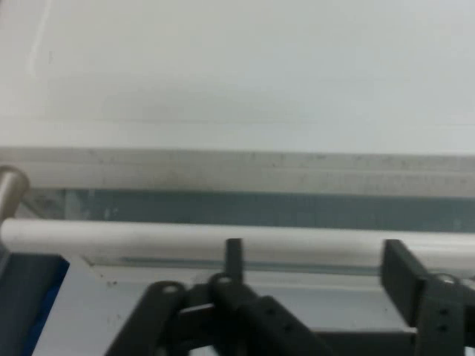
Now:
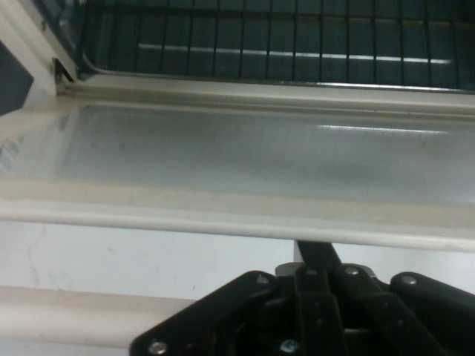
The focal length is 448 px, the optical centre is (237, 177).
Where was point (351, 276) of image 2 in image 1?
on the gripper
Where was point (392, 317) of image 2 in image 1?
on the gripper
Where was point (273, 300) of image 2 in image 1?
moved
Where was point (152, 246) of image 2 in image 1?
out of view
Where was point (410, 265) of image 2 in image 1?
out of view
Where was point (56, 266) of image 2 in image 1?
out of view
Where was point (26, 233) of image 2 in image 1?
out of view
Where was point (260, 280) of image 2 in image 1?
on the gripper
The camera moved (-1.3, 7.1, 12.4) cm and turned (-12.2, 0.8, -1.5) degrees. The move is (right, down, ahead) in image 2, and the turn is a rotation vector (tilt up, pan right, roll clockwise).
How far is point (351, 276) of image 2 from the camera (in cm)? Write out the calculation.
Match in image 1: it moves with the camera, so can't triangulate
Depth ≈ 13.6 cm
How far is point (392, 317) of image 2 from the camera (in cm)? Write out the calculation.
Match in image 1: it moves with the camera, so can't triangulate
Depth ≈ 10.7 cm
